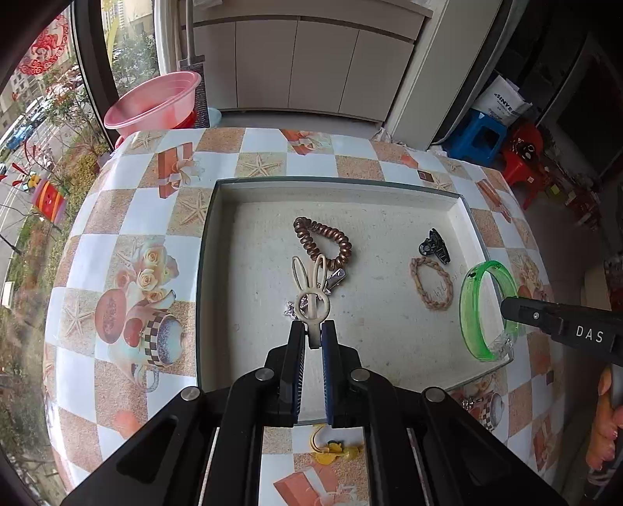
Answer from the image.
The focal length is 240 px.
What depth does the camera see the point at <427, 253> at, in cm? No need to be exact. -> Close to 24 cm.
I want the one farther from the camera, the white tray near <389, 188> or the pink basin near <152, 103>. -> The pink basin, by depth.
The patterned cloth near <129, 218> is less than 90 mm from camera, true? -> no
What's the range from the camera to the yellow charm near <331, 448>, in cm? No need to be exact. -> The yellow charm near <331, 448> sits about 15 cm away.
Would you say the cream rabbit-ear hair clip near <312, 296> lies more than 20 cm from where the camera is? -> no
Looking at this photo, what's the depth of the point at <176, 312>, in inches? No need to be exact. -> Depth: 7 in.
